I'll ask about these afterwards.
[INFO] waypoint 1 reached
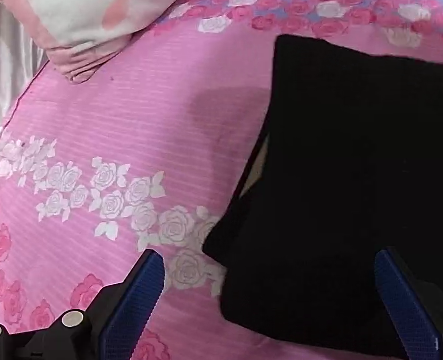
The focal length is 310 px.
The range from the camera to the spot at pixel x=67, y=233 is 23 centimetres.
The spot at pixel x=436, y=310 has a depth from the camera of 7 centimetres.
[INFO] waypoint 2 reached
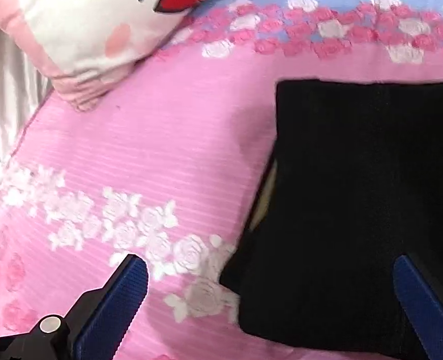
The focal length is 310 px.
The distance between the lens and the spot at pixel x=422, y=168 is 15 centimetres.
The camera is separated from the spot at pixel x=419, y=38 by 24 centimetres.
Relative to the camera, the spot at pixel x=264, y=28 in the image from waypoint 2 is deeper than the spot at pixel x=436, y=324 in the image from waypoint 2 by 26 centimetres.
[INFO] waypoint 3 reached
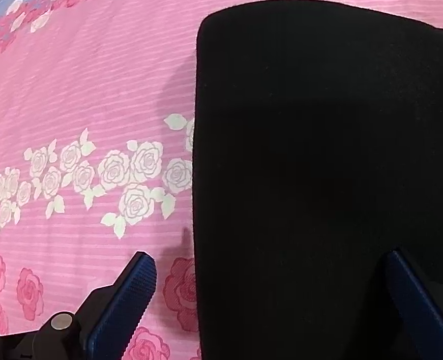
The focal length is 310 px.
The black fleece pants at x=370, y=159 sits 12 centimetres from the camera.
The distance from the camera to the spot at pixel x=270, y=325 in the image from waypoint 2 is 15 centimetres.
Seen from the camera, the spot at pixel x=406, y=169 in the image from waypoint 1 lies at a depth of 15 centimetres.
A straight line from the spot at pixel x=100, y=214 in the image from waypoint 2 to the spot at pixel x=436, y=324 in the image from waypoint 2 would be 25 centimetres long.
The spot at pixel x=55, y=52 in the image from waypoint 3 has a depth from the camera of 27 centimetres.
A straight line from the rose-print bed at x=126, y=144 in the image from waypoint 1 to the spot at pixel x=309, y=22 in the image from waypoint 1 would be 21 centimetres long.
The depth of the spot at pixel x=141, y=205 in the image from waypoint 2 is 24 centimetres.
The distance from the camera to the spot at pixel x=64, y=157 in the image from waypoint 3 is 22 centimetres.
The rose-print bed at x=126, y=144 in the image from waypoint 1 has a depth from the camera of 26 centimetres.
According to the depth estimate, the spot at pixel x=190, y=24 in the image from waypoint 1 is 33 centimetres from the camera.
